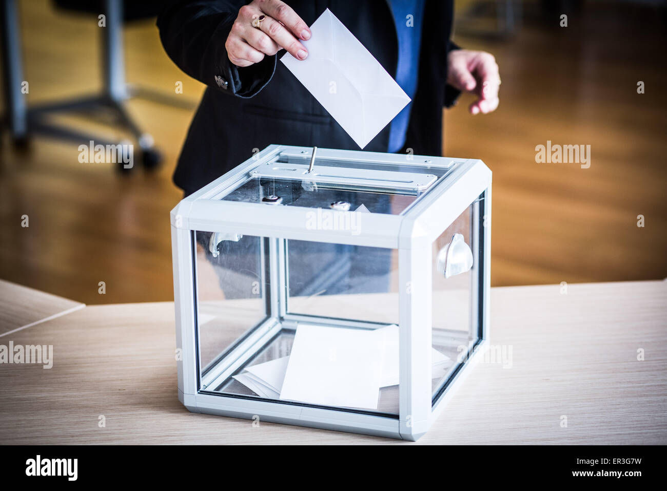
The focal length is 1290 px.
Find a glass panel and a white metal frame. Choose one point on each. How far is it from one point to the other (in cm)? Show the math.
Glass panel: pixel (453, 295), depth ≈ 166.4 cm
White metal frame: pixel (371, 233), depth ≈ 145.2 cm
Offset in the image plane ≈ 13.6 cm
Depth offset = 166.4 - 145.2 = 21.2 cm
Distance = sqrt(offset in the image plane^2 + depth offset^2) = sqrt(13.6^2 + 21.2^2) = 25.2 cm
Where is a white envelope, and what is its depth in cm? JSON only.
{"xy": [347, 79], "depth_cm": 159.5}
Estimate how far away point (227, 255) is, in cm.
157.2
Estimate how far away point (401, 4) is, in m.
2.02
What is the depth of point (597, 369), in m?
1.72
